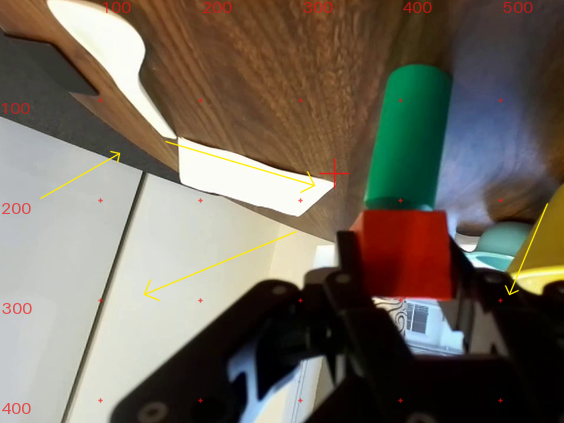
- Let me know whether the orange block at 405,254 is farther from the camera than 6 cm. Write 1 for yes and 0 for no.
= 1
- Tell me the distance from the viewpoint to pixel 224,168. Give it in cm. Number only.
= 37
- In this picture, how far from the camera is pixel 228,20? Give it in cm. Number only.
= 18
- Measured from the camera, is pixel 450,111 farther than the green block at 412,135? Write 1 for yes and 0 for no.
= 1
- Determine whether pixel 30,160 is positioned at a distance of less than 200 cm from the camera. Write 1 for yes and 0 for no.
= 1
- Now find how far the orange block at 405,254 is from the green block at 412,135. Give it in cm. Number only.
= 6
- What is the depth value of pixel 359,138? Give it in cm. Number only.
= 26
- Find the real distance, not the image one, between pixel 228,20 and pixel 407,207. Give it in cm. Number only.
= 11
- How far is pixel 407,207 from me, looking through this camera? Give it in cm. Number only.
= 16
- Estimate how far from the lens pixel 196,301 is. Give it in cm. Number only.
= 158
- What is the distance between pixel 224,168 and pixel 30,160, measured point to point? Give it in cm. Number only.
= 121
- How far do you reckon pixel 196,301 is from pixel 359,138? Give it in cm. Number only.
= 142
